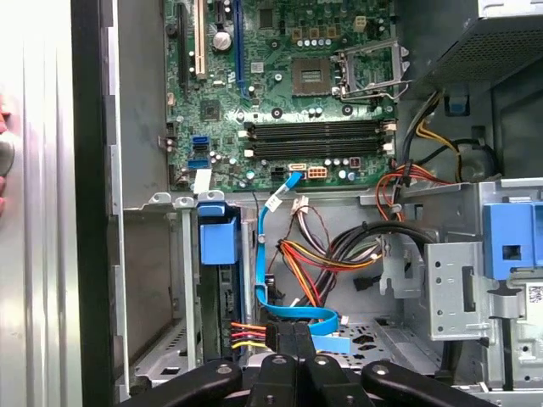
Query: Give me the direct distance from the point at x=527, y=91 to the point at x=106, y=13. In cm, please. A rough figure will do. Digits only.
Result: 35
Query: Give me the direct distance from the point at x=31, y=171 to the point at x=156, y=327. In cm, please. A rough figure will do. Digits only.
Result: 25
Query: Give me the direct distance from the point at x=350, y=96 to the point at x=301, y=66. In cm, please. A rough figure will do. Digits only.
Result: 6
